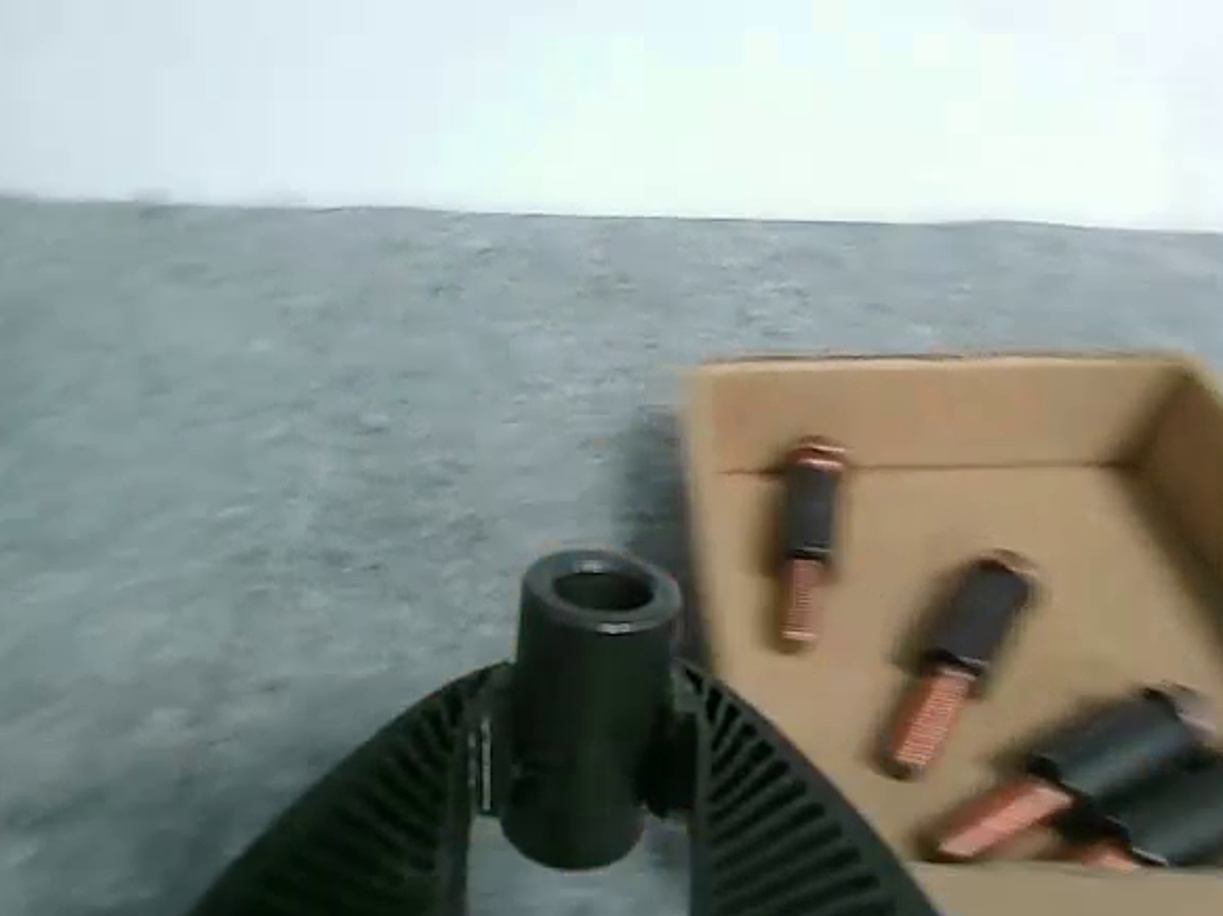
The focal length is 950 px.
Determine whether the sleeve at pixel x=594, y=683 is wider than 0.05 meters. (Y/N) N
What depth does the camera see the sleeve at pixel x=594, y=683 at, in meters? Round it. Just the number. 0.11
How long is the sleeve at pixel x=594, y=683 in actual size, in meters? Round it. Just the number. 0.04
